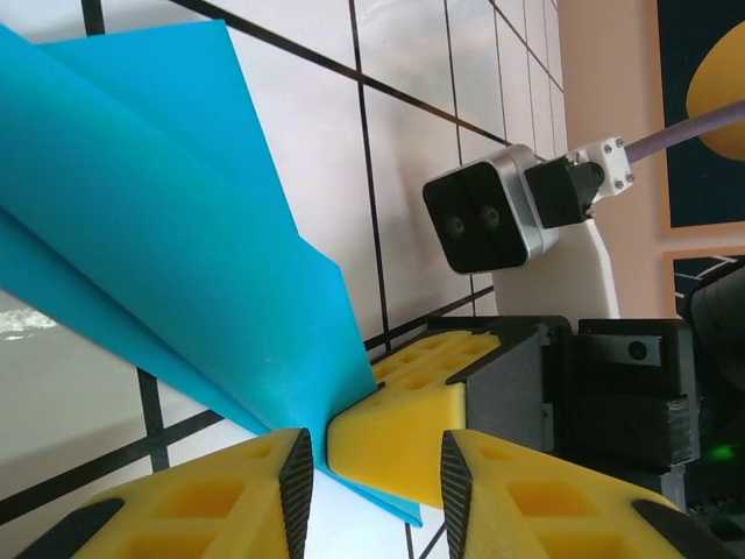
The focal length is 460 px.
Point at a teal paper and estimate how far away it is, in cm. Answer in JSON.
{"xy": [110, 162], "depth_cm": 8.5}
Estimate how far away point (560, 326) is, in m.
0.154
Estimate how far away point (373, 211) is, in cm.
17.8
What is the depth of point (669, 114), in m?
0.592
